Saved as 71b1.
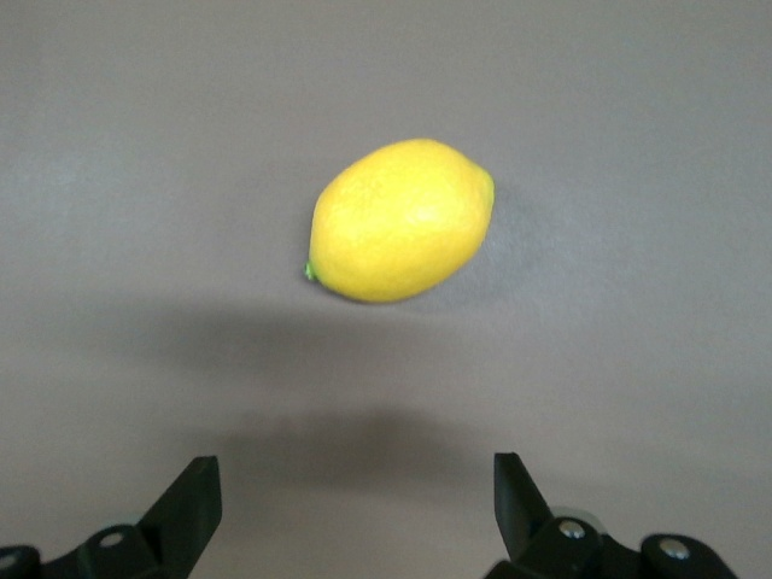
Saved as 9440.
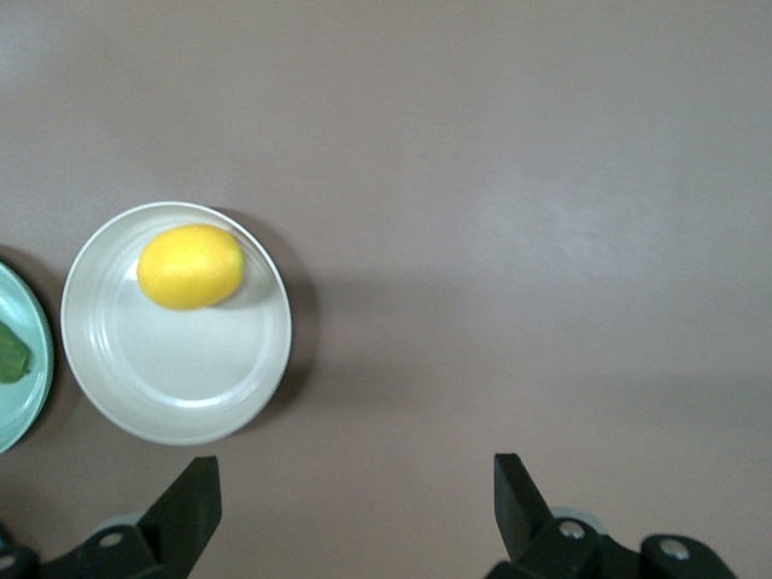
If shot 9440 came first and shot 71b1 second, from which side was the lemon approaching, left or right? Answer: Left
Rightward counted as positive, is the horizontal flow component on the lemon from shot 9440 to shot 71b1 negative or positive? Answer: Positive
